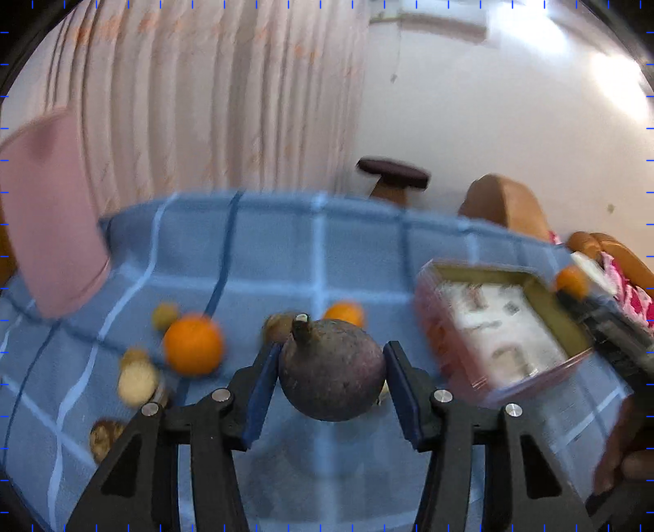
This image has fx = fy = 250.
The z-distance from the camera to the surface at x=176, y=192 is 0.89 m.
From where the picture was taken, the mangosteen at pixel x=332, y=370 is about 0.09 m away.
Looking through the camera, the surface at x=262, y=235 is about 0.28 m away.
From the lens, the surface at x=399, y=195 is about 1.95 m away.
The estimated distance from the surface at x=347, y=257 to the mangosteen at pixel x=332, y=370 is 0.20 m.
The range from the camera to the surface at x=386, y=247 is 0.29 m.
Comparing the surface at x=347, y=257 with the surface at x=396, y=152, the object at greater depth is the surface at x=396, y=152.
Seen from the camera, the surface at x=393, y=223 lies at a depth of 0.30 m.
